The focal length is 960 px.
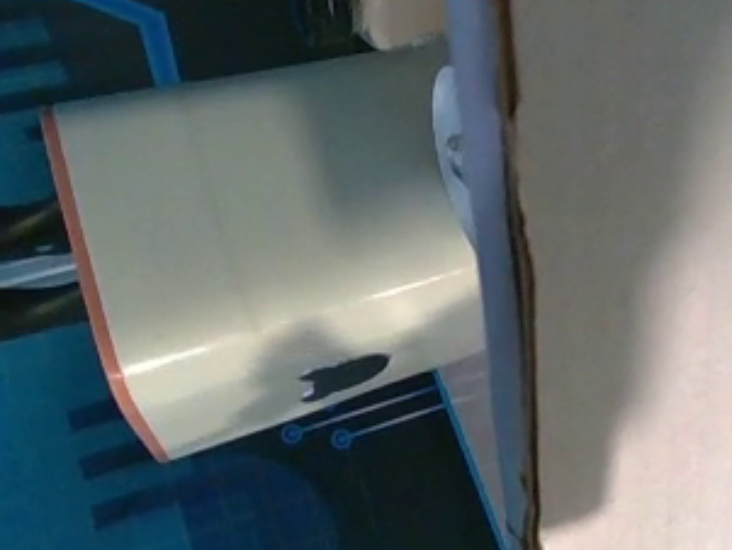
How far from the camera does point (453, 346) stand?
0.423 meters

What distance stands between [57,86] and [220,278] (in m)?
0.382

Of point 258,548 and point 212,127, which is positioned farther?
point 258,548

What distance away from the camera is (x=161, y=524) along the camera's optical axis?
31.86 inches

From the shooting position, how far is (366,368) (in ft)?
1.347

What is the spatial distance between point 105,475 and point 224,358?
1.678ft

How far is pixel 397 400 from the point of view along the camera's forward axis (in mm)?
862

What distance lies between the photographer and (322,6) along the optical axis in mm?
327

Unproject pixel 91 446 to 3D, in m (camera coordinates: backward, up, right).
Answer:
(-0.835, -0.144, -0.225)

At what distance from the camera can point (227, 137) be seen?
385 millimetres

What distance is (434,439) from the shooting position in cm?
84.8

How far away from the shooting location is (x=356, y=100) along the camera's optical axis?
1.302ft

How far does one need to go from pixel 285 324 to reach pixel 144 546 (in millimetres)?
506

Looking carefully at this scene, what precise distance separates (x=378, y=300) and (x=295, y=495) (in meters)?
0.490

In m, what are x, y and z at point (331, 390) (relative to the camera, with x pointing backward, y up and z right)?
(-0.422, -0.050, -0.014)

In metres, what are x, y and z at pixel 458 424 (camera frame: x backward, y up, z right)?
(-0.820, -0.129, 0.081)

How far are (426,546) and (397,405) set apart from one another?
0.128m

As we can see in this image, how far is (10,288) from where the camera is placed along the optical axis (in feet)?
1.330

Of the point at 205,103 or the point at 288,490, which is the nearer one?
the point at 205,103

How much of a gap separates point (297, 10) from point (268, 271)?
0.309 ft

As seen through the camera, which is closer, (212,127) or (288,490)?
(212,127)
